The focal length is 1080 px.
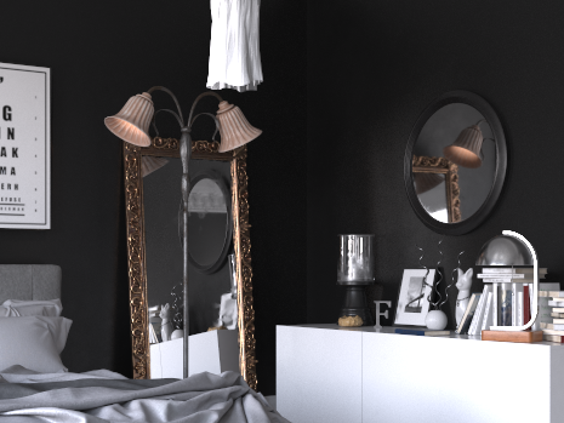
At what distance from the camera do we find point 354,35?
7.82 metres

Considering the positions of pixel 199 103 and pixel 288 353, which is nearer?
pixel 288 353

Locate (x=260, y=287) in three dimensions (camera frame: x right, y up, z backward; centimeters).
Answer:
(-16, -57, -795)

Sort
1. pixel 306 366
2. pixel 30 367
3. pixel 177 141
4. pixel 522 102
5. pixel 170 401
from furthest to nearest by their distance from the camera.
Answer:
pixel 177 141
pixel 306 366
pixel 522 102
pixel 30 367
pixel 170 401

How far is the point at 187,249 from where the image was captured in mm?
6821

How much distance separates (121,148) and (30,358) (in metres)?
1.84

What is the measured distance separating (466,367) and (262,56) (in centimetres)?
318

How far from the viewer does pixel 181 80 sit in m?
7.64

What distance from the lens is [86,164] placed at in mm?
7187

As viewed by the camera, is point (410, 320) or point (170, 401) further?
point (410, 320)

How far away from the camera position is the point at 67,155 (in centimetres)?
711

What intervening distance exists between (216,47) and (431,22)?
3914mm

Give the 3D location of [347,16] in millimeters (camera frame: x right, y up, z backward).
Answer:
(471, 1408, -7901)

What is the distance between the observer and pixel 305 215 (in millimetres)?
8217

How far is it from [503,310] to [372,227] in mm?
1714

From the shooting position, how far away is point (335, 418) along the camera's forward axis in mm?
6799

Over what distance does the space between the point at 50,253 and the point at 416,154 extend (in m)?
2.50

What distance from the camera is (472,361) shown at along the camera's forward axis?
5.84m

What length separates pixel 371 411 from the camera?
6.51 meters

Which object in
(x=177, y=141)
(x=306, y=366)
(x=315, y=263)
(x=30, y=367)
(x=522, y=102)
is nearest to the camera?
(x=30, y=367)

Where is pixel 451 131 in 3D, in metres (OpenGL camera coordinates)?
(1.08, 0.51, -6.93)

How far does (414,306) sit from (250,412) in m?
2.63
